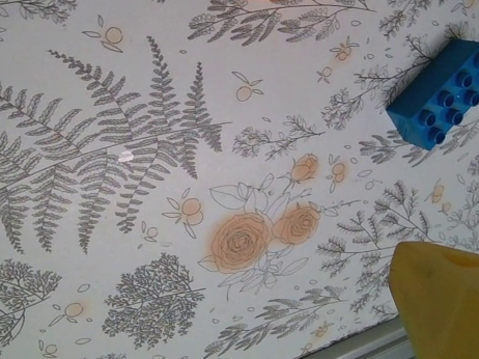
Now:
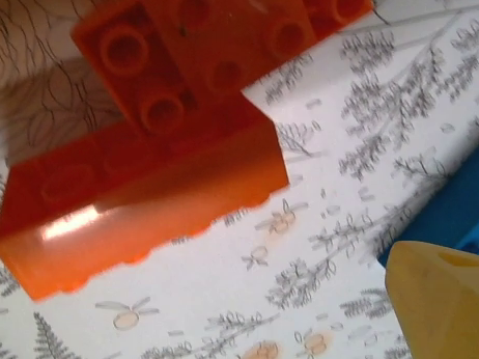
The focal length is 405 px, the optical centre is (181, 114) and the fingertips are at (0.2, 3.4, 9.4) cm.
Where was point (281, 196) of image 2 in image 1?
[347, 33]
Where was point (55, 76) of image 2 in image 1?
out of view
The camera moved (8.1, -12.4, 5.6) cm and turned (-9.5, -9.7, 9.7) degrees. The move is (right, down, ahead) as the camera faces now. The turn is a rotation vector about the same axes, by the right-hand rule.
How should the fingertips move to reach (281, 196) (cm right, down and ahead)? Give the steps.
Match in image 1: (347, 33)
Lens distortion: small
With the camera's turn undone = (347, 33) rotated by (9.5, 9.7, -9.7) degrees = (421, -89)
Shift in y = -89 - 196 = -285 px
Pixels from centre = -89 - 114 = -203 px
Depth = (focal length × move down - pixels from centre × move ahead) / shift = (405 × (-12.4) - (-203) × 5.6) / (-285) = (-5022 - (-1136.8)) / (-285) = -3885.2 / (-285) = 13.6 cm
Right of the camera = (x - centre x) × depth / focal length = (281 - 181) × 13.6 / 405 = 3.4 cm
Down from the camera = (y - centre y) × depth / focal length = (196 - 114) × 13.6 / 405 = 2.8 cm
From the fingertips = (right, down, depth) - fingertips = (3.4, 2.8, 13.6) - (0.2, 3.4, 9.4) = (3.2, -0.6, 4.2) cm
Would the fingertips close on that exact spot? no
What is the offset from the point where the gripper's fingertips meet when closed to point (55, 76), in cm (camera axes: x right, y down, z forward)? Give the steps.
Match in image 1: out of view, so can't triangulate
Estimated depth ≈ 10.2 cm
Right of the camera = (x - centre x) × depth / focal length = (55 - 181) × 10.2 / 405 = -3.2 cm
Down from the camera = (y - centre y) × depth / focal length = (76 - 114) × 10.2 / 405 = -1.0 cm
From the fingertips = (right, down, depth) - fingertips = (-3.2, -1.0, 10.2) - (0.2, 3.4, 9.4) = (-3.4, -4.4, 0.8) cm
Would the fingertips close on that exact spot? no
